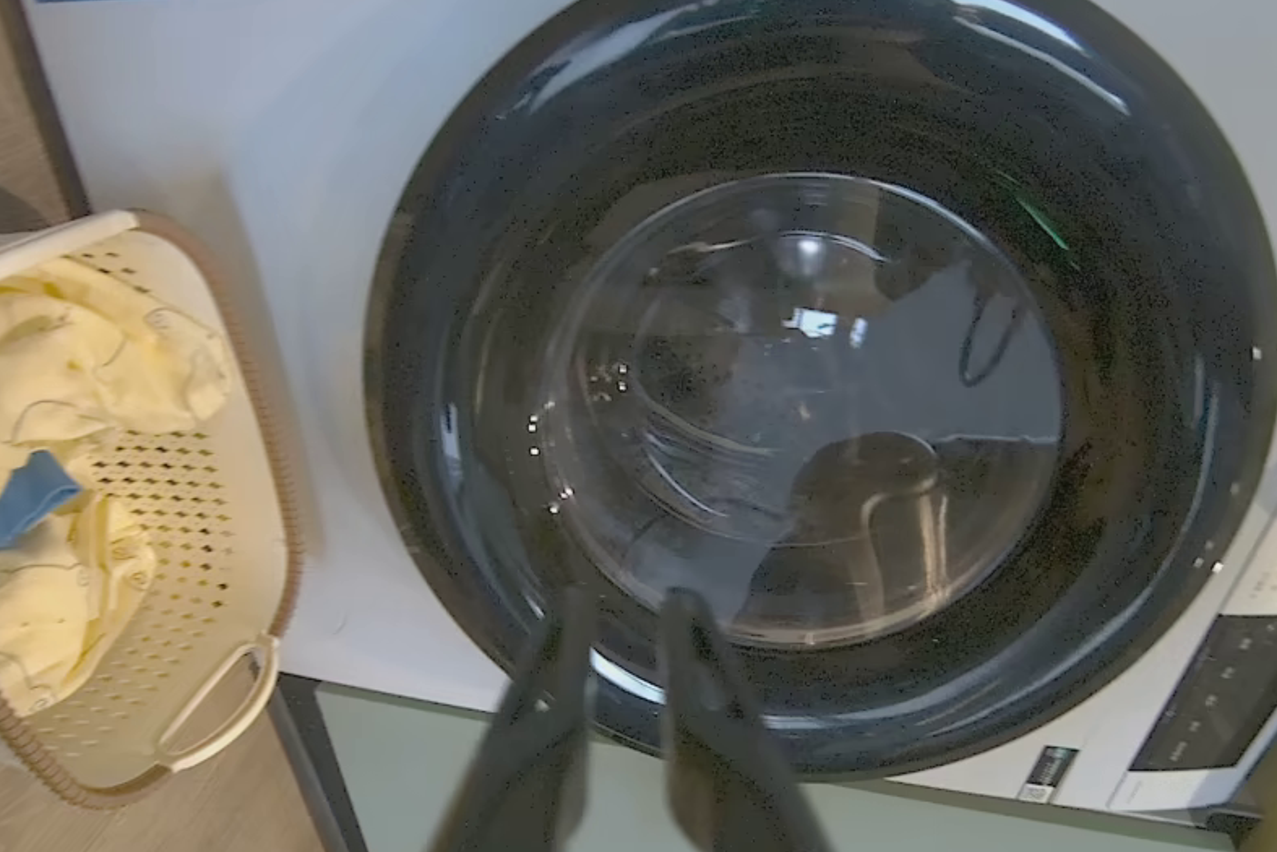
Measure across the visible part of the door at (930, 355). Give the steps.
True span ~ 45.7 cm
Edges: (369, 355), (1276, 355)
Span in pixels = 1276 - 369 = 907 px
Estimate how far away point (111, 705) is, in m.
0.473
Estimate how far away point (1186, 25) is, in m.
0.324
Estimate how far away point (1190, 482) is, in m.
0.398
